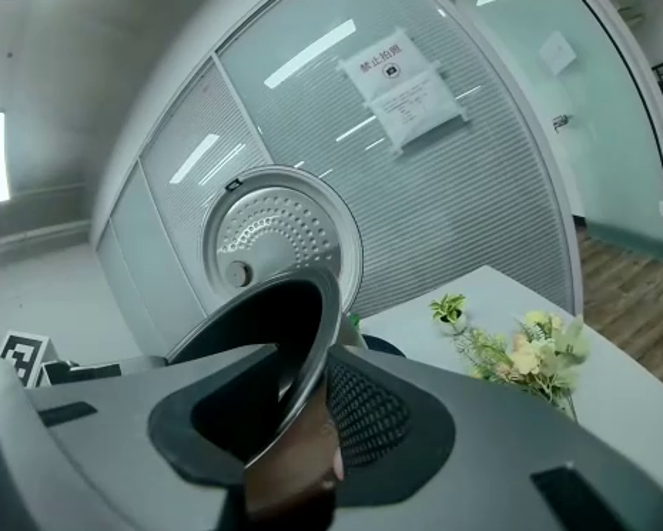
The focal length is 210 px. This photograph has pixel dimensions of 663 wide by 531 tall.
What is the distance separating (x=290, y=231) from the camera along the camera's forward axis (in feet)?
0.994

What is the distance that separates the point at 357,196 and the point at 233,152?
28.90 inches

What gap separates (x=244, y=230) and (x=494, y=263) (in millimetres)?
1006

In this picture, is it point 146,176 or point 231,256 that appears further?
point 146,176

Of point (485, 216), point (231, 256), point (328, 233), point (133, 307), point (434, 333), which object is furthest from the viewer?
point (133, 307)

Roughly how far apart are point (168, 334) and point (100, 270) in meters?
1.818

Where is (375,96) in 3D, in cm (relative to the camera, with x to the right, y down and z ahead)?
(20.6, -69.5, 74.5)

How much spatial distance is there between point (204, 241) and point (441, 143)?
915 mm

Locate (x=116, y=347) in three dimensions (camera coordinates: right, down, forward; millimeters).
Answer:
(-2957, 1275, 2105)

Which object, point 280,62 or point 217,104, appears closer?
point 280,62

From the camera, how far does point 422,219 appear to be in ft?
2.900

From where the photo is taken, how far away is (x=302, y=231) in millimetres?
300

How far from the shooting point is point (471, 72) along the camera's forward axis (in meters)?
0.612

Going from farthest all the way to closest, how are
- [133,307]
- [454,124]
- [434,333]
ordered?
[133,307] → [454,124] → [434,333]

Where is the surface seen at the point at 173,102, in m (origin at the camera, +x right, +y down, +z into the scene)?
(-1.074, -1.123, 0.997)

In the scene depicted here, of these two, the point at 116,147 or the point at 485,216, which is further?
the point at 116,147

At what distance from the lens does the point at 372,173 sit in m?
0.874

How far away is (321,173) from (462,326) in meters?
0.806

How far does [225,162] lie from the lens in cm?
104.6

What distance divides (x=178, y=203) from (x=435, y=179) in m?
1.577

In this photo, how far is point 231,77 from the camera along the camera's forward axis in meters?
0.866

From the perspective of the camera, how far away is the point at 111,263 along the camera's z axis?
6.435ft

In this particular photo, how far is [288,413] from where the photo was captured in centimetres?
9.6
